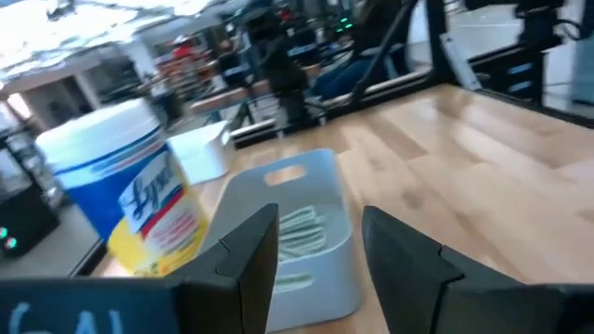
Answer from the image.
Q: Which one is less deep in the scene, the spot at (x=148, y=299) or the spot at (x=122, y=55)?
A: the spot at (x=148, y=299)
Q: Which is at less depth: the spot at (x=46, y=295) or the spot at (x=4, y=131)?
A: the spot at (x=46, y=295)
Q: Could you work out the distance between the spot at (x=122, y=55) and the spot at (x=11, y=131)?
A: 1.63 m
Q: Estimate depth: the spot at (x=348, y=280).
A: 0.24 m
